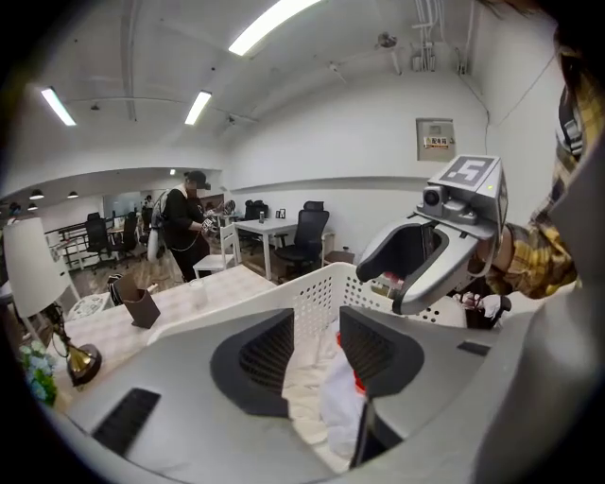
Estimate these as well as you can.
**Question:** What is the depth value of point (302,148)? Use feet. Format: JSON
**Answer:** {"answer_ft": 7.0}

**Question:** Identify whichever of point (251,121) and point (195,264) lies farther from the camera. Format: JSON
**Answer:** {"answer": "point (251,121)"}

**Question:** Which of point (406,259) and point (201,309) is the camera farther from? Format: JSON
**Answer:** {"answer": "point (201,309)"}

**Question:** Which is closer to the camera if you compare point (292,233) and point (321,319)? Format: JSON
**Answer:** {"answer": "point (321,319)"}

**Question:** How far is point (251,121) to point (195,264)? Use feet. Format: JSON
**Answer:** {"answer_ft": 10.1}

